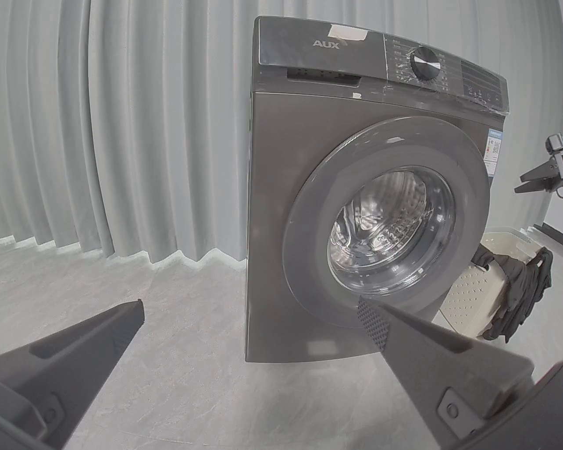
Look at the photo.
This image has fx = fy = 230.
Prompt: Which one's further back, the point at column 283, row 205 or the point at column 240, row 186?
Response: point at column 240, row 186

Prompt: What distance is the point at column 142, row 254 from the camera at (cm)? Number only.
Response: 101.6

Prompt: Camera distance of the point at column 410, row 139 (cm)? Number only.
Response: 34.7

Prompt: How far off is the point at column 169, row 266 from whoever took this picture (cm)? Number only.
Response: 99.1

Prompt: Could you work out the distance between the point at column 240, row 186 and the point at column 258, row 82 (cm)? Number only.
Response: 61.1

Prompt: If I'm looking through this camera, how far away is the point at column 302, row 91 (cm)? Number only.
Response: 31.8

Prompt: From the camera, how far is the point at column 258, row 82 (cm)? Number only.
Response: 30.5

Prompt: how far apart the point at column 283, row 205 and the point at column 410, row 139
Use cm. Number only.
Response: 24.7

